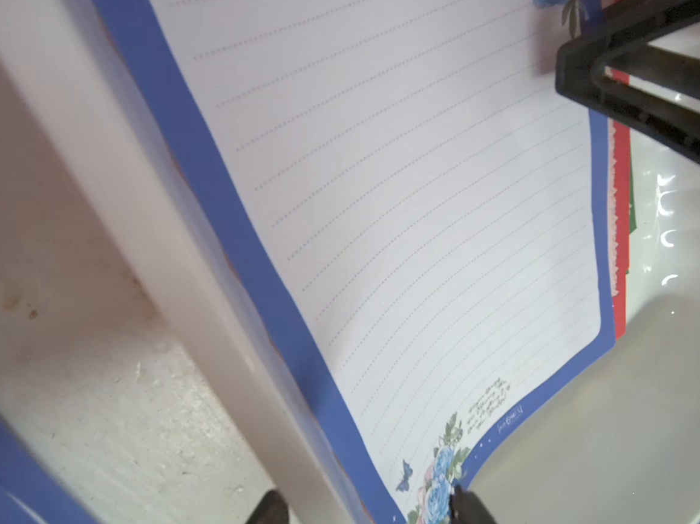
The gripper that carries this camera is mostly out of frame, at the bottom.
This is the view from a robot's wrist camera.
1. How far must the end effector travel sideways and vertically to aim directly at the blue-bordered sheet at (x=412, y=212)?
0.6 in to the right, then 1.8 in up
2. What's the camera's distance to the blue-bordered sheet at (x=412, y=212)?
about 5.5 in
